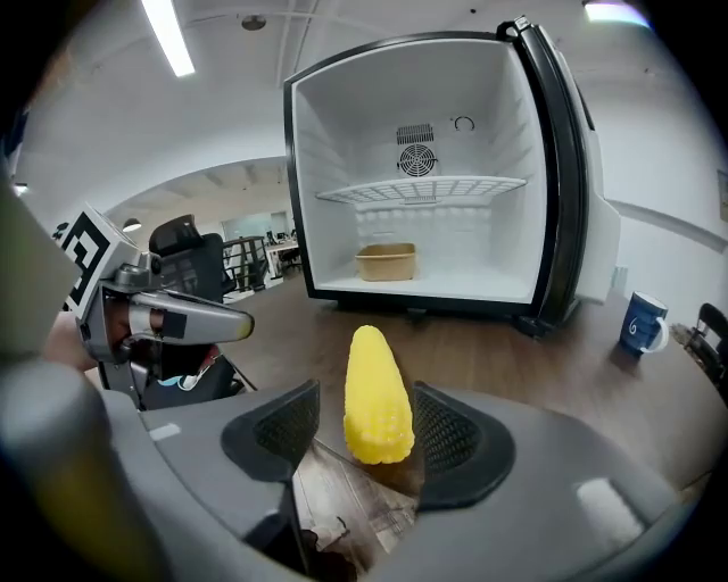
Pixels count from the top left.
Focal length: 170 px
Is point (480, 319) more remote from the camera than point (254, 385)?
yes

Is point (340, 227) more remote from the camera than point (249, 287)?
no

Is point (283, 247) more remote from the camera than point (448, 339)?
yes

What's the depth to point (266, 209)? Answer in a sentence.
I'd estimate 4.045m.

Could you work out the distance between point (266, 209) and point (254, 385)? Tell me briefly.
Looks like 5.183m.

Please determine how far apart point (448, 339) and point (340, 227) are. Answer in a sentence.
I'd say 0.327m.

Between point (283, 247) and point (480, 319), how far is it? Answer in a sentence.
I'd say 3.797m.

